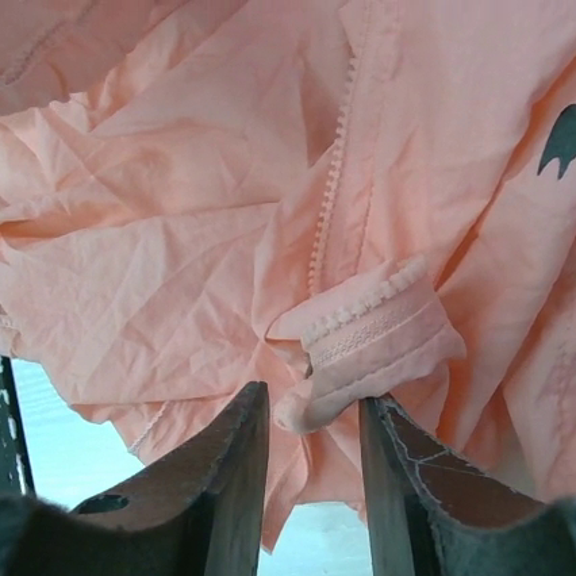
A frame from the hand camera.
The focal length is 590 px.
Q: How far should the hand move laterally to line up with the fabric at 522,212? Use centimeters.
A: right: 4.9 cm
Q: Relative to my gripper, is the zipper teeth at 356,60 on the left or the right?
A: right
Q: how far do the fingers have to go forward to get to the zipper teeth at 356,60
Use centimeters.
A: 8.8 cm
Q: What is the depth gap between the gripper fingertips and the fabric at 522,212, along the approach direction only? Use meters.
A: 0.024 m
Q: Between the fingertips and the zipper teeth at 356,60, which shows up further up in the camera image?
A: the zipper teeth at 356,60
